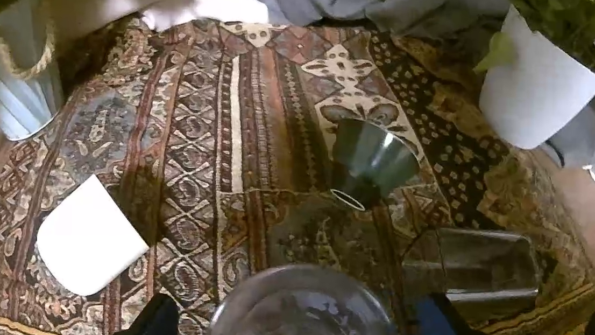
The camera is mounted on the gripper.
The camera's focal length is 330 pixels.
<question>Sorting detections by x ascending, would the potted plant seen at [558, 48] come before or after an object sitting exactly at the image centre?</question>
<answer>After</answer>
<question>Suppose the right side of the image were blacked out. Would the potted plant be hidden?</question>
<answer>Yes</answer>
